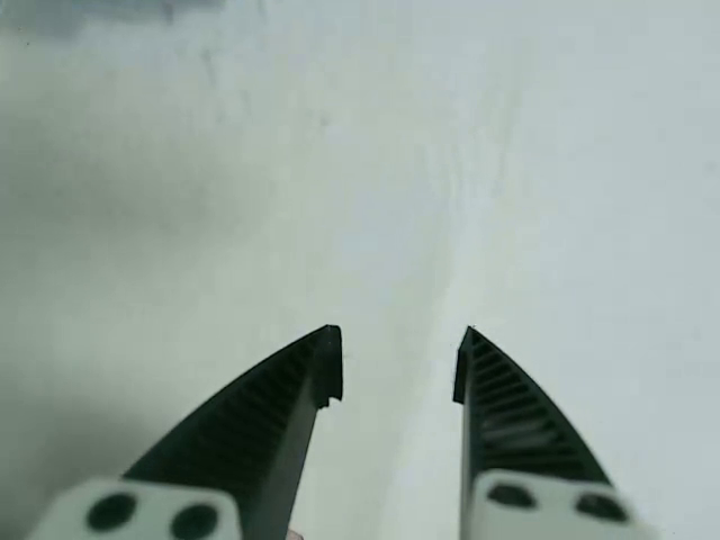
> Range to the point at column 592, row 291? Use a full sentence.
The depth at the point at column 592, row 291 is 26.5 centimetres.
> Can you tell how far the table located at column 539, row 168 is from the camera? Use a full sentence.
The depth of the table located at column 539, row 168 is 26.3 centimetres.
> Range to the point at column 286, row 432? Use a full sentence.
From where the picture was taken, the point at column 286, row 432 is about 9.6 centimetres away.
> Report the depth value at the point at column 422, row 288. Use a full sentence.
The distance from the camera to the point at column 422, row 288 is 24.5 centimetres.
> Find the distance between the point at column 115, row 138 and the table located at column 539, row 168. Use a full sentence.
From the point at column 115, row 138 to the table located at column 539, row 168 it is 20.2 centimetres.
